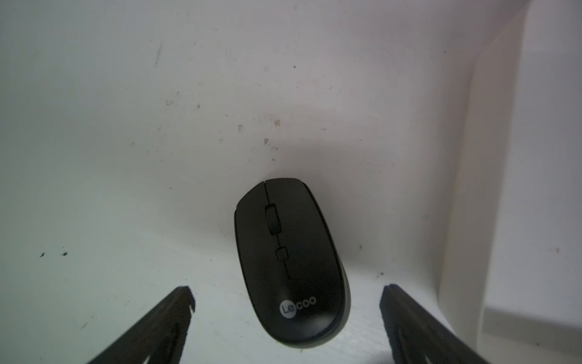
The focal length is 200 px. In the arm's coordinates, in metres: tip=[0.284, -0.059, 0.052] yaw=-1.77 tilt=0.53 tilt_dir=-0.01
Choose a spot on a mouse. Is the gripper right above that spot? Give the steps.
Mouse: at (291, 264)
Going straight down, the gripper lands at: (292, 275)
Gap right in the image ≈ -0.001 m
Gap up in the image ≈ 0.005 m
Image right, in the arm's axes = (cos(yaw), sin(yaw)) = (cos(-1.77), sin(-1.77)) = (-0.198, -0.980)
Image up, in the arm's axes = (-sin(yaw), cos(yaw)) = (0.980, -0.198)
Move = gap right × image right + gap up × image up = -0.001 × (-0.198, -0.980) + 0.005 × (0.980, -0.198) = (0.005, 0.000) m
Target = tip + move = (0.284, -0.059) + (0.005, 0.000) = (0.289, -0.059) m
Distance to move = √(0.005² + 0.000²) = 0.005 m
Lined up (within 0.02 m)? 0.005 < 0.02, so yes
